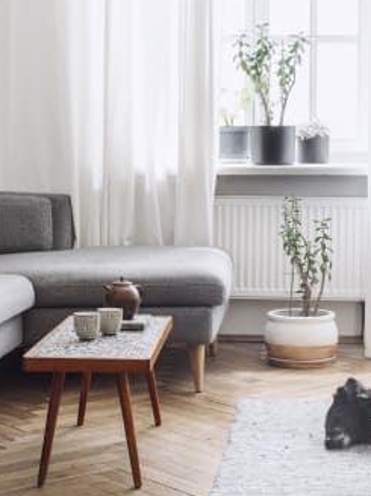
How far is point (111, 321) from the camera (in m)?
2.958
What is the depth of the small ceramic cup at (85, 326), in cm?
287.7
